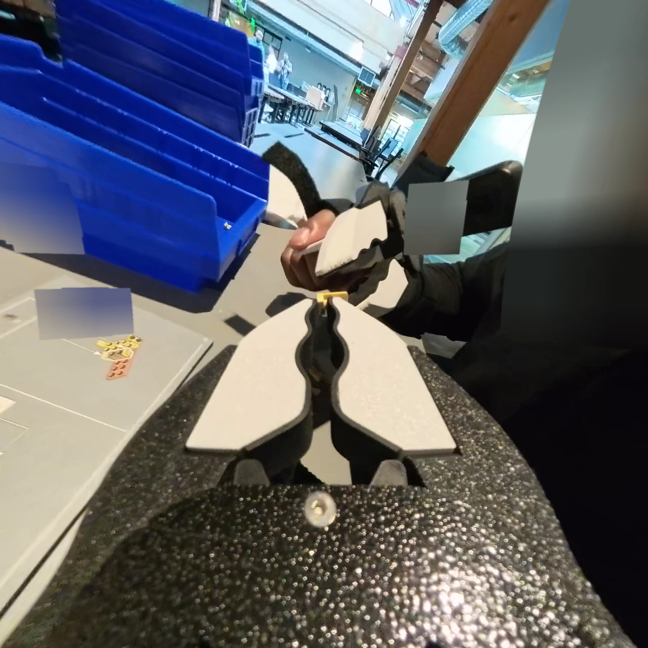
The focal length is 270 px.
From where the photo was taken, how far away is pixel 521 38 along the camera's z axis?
1.140m

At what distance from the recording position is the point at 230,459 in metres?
0.061

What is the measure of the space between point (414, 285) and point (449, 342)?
0.831ft

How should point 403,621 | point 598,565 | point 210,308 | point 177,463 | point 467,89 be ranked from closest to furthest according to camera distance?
point 403,621
point 177,463
point 598,565
point 210,308
point 467,89

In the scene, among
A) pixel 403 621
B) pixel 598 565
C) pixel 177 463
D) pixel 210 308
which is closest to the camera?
pixel 403 621

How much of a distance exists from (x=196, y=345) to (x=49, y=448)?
0.102m

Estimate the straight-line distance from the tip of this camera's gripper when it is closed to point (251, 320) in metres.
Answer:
0.153

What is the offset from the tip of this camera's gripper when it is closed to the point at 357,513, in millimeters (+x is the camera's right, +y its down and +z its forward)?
(7, 44, -94)

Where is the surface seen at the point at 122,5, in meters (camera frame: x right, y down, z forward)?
(-0.301, -0.477, 0.407)

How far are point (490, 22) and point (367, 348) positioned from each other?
1752 millimetres

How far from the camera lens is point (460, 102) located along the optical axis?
1.273 m

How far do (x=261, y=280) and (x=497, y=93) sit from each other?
5.305m

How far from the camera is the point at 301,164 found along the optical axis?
192mm

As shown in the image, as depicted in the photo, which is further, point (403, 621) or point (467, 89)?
point (467, 89)

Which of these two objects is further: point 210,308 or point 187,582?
point 210,308

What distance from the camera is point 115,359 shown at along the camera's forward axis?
186mm

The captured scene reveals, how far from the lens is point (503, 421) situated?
0.844 ft

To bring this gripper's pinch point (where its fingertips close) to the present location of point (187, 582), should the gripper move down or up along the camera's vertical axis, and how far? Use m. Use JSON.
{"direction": "down", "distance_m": 0.049}

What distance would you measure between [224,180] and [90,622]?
432mm

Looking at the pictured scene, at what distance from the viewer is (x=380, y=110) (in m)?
4.675

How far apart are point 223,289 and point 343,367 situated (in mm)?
242

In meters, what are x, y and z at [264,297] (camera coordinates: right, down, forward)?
(-0.069, -0.030, 0.313)

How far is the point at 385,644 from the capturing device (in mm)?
36

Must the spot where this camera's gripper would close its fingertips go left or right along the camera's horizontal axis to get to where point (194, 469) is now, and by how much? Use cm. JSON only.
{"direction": "left", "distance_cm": 2.7}

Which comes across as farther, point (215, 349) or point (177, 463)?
point (215, 349)

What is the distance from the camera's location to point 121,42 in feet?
1.409

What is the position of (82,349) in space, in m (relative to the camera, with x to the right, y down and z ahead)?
(-0.161, 0.017, 0.182)
